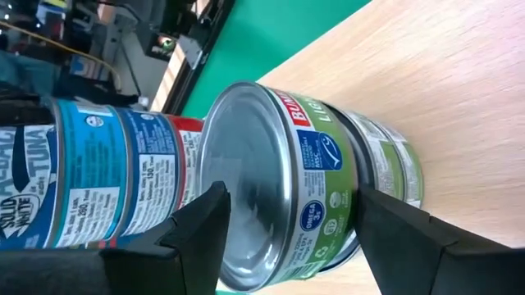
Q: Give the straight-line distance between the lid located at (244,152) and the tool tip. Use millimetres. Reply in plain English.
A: About 26 mm straight-line.
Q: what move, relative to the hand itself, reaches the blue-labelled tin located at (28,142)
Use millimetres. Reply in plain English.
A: 113 mm to the left, 20 mm up and 11 mm forward to reach the blue-labelled tin located at (28,142).
